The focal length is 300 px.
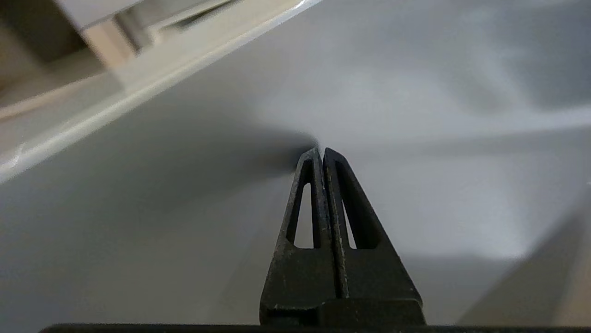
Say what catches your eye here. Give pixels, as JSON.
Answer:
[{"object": "grey door panel", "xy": [415, 92]}]

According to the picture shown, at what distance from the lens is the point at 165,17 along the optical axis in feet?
1.429
